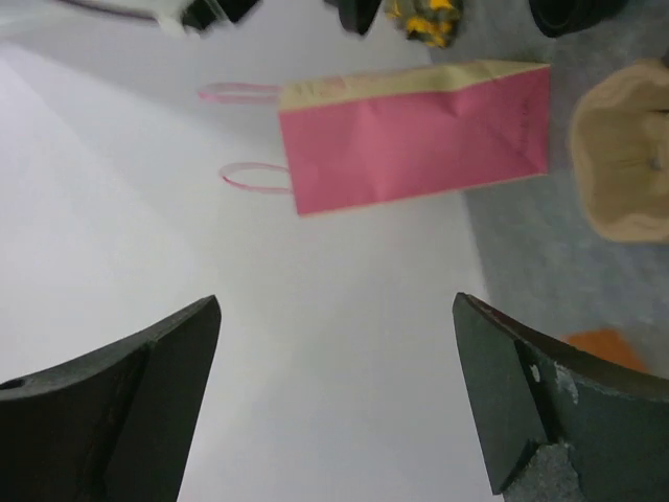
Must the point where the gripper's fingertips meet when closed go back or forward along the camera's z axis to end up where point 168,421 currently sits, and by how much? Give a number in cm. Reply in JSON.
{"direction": "back", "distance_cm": 4.5}

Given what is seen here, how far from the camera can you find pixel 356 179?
1.359 feet

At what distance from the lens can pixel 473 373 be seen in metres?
0.128

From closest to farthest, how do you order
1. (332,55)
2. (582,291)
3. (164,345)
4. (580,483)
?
(580,483) → (164,345) → (582,291) → (332,55)

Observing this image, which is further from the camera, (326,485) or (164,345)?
(326,485)

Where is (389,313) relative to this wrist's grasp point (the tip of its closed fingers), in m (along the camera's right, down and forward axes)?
(0.088, 0.089, 0.578)

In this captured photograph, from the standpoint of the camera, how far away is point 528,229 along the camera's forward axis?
0.497m

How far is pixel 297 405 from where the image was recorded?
0.712 meters

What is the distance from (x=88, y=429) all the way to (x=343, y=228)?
694 millimetres

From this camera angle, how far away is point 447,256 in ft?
2.415

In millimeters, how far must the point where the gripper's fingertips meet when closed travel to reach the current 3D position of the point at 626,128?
260

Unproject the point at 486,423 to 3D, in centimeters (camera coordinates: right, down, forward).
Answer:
(4.2, 4.9, 11.7)

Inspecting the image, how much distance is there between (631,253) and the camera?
319mm

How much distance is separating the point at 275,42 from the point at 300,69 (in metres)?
0.082

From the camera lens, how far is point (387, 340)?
0.720 m

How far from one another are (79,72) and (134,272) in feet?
1.421

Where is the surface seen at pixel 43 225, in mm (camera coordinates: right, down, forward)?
(-568, -52, 775)

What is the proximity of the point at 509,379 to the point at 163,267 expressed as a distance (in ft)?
2.489

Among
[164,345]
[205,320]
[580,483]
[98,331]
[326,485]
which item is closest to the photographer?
[580,483]

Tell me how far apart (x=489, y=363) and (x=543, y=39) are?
1.267 ft

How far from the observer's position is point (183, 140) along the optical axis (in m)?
0.801

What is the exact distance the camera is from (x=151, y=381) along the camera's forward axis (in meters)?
0.094

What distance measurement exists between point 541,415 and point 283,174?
73.8cm

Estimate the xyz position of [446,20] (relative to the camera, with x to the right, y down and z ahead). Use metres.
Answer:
(0.155, -0.338, 0.590)

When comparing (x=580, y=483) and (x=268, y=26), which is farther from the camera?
(x=268, y=26)

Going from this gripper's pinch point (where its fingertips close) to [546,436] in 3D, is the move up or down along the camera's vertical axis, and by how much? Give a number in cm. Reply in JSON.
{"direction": "down", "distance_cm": 1.9}

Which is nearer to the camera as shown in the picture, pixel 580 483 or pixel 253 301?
pixel 580 483
